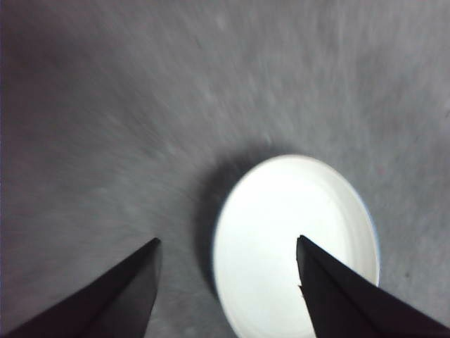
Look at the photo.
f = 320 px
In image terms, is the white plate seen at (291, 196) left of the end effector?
Nope
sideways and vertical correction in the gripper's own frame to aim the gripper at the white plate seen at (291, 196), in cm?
Right: 6.5 centimetres, down: 7.6 centimetres
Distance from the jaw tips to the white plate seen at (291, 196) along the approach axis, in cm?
20.5 centimetres
